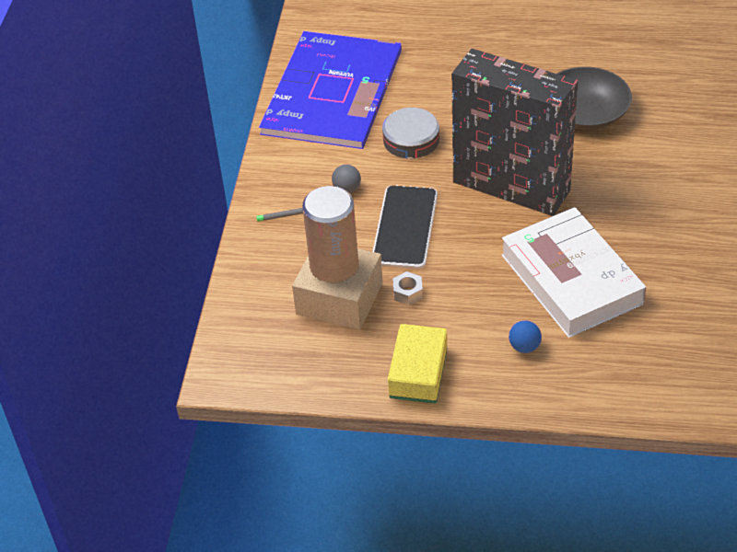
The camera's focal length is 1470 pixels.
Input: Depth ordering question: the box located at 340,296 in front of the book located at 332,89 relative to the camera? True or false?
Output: true
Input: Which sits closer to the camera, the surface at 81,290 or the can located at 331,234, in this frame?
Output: the can located at 331,234
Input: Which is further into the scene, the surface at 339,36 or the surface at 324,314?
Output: the surface at 339,36
